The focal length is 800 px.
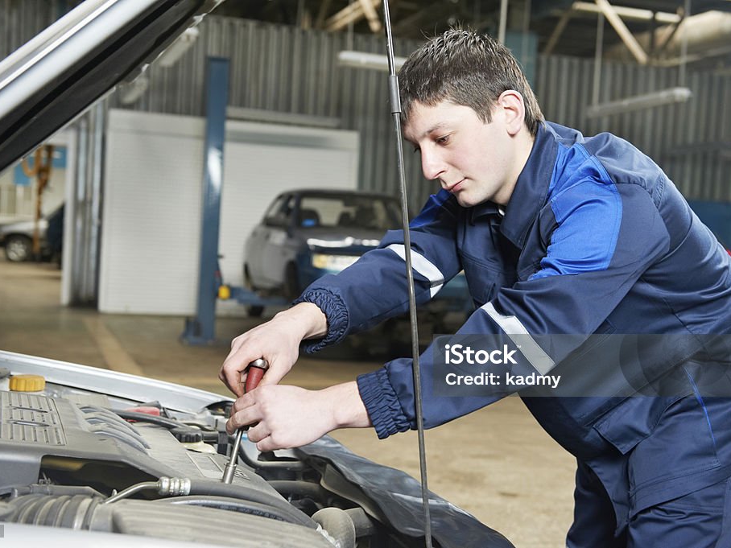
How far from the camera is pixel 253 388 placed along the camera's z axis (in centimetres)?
127

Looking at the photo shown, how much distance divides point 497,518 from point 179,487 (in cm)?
283

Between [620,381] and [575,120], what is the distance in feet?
37.1

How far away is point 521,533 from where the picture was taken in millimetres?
3545

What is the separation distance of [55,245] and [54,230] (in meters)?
0.52

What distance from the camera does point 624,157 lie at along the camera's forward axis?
1.34 m

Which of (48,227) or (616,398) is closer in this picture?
(616,398)

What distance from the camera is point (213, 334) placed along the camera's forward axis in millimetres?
8350

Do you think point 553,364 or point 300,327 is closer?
point 553,364

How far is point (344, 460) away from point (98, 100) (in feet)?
3.07

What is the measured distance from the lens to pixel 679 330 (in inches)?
53.9

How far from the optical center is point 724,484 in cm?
135

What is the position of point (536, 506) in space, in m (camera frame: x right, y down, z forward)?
(0.83, 1.13, 3.90)

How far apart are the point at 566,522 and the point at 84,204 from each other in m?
8.47

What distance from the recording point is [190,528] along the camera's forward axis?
3.31 ft

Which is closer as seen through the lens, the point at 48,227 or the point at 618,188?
the point at 618,188

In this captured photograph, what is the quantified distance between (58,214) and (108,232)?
429cm

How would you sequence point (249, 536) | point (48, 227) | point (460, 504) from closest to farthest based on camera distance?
point (249, 536) < point (460, 504) < point (48, 227)

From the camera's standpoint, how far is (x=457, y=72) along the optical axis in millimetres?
1266

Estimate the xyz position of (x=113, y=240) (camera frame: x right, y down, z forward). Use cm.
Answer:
(-324, -44, 1025)

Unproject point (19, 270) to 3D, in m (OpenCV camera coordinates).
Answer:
(-6.17, -0.06, 14.17)

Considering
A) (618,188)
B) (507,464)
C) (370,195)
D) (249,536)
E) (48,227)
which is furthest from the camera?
(48,227)

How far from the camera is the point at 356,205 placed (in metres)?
8.16
